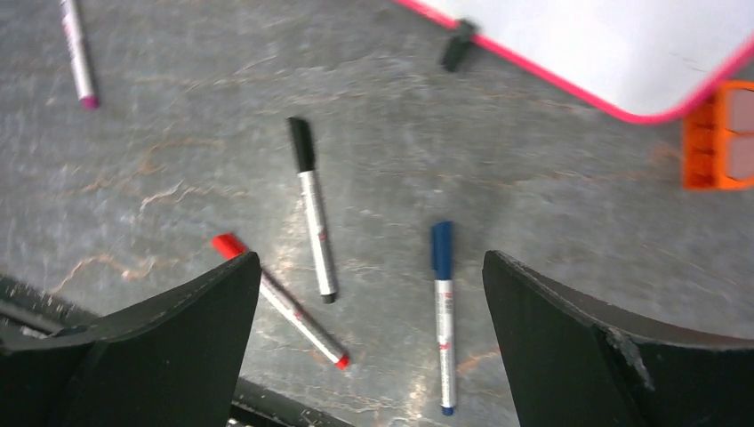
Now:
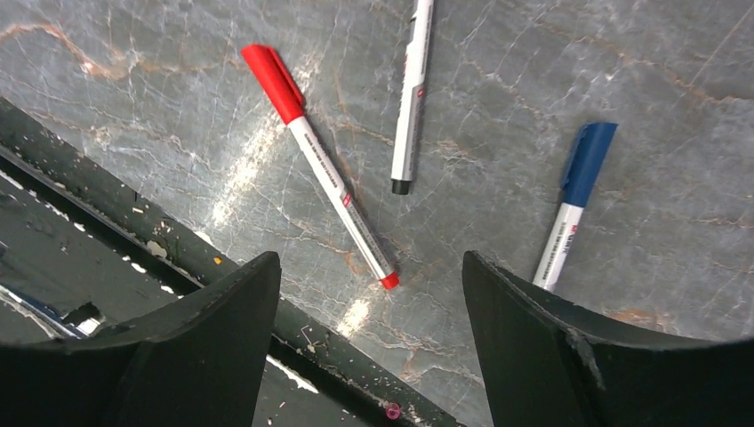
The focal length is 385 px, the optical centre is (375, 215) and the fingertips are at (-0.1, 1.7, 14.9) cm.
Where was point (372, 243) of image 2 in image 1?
[323, 340]
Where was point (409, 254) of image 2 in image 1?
[352, 340]
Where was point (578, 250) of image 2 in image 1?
[463, 307]
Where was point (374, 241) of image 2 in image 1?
[324, 338]
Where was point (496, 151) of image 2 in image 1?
[384, 257]
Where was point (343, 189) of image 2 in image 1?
[294, 308]
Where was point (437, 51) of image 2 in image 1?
[327, 206]
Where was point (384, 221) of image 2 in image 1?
[328, 322]
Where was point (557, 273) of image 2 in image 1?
[451, 328]
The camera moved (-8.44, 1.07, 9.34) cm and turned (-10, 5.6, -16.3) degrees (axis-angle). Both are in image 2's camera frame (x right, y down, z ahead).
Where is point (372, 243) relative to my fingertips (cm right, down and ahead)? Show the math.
Same point in image 1: (323, 340)
Lens distortion: small
With the camera's turn undone = (323, 340) rotated by (10, -5.6, 16.3) degrees = (264, 247)
Parallax in x = 264 − 372 = -108 px
Pixels from centre = 264 − 375 = -111 px
Depth = (focal length × move right − pixels from centre × move ahead) / parallax = (385 × (-8.44) − (-111) × 9.34) / (-108) = (-3249.4 − (-1036.74)) / (-108) = -2212.66 / (-108) = 20.5 cm
Right of the camera = (x − centre x) × depth / focal length = (372 − 375) × 20.5 / 385 = -0.2 cm
Down from the camera = (y − centre y) × depth / focal length = (243 − 215) × 20.5 / 385 = 1.5 cm
From the fingertips = (right, down, depth) − fingertips = (-0.2, 1.5, 20.5) − (-0.1, 1.7, 14.9) = (-0.1, -0.2, 5.6) cm
Between the fingers? no
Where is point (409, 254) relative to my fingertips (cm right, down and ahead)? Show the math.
Same point in image 1: (352, 340)
Lens distortion: small
With the camera's turn undone = (352, 340) rotated by (10, -5.6, 16.3) degrees = (292, 255)
Parallax in x = 292 − 409 = -117 px
Pixels from centre = 292 − 375 = -83 px
Depth = (focal length × move right − pixels from centre × move ahead) / parallax = (385 × (-8.44) − (-83) × 9.34) / (-117) = (-3249.4 − (-775.22)) / (-117) = -2474.18 / (-117) = 21.1 cm
Right of the camera = (x − centre x) × depth / focal length = (409 − 375) × 21.1 / 385 = 1.9 cm
Down from the camera = (y − centre y) × depth / focal length = (254 − 215) × 21.1 / 385 = 2.1 cm
From the fingertips = (right, down, depth) − fingertips = (1.9, 2.1, 21.1) − (-0.1, 1.7, 14.9) = (2.0, 0.4, 6.2) cm
Between the fingers? no
